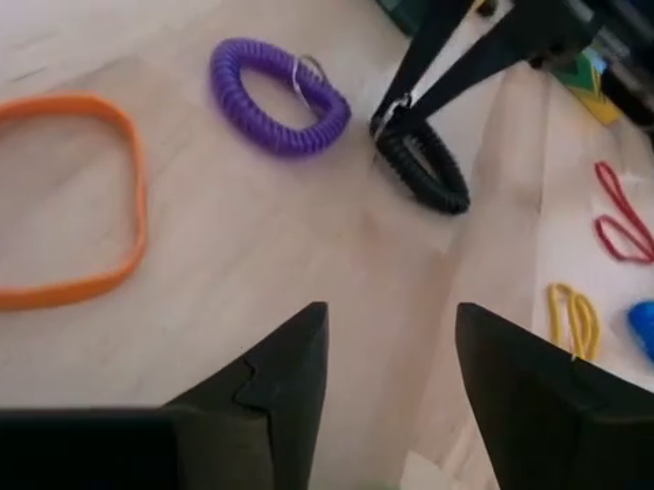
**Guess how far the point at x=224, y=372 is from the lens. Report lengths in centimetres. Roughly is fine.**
7 centimetres.

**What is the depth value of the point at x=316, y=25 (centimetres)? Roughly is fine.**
21 centimetres.

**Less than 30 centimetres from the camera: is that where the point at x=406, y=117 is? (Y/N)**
Y.

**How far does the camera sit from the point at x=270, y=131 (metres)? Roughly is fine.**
0.16 metres.

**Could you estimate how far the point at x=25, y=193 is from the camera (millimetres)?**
111 millimetres.

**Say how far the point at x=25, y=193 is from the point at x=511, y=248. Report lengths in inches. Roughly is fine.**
7 inches.

